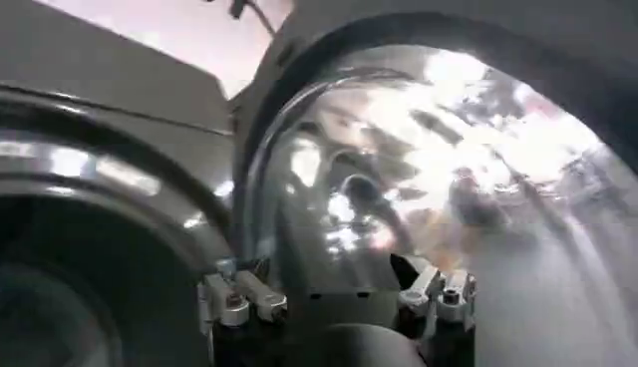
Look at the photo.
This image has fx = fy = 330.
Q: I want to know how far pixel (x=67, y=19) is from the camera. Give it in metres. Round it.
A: Approximately 0.42 m.
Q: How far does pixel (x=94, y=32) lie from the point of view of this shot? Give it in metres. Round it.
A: Estimated at 0.44 m.
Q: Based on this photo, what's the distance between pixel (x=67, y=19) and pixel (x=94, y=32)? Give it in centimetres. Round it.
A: Estimated: 3 cm.
